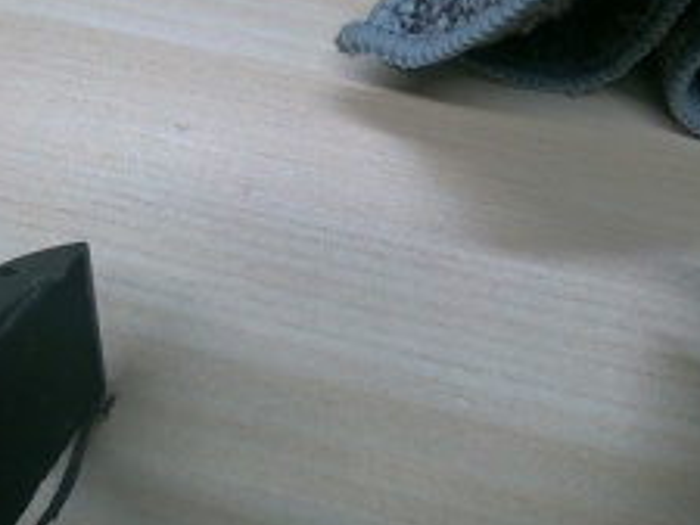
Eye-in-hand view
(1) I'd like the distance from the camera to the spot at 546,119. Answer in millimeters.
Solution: 118
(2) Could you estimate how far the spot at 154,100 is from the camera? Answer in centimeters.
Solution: 12.0
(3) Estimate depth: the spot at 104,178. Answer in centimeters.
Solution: 11.3
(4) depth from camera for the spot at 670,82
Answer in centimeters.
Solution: 11.1
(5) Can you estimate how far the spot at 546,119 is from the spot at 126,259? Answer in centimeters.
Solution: 7.5
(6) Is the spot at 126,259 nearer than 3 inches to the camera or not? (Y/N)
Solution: N
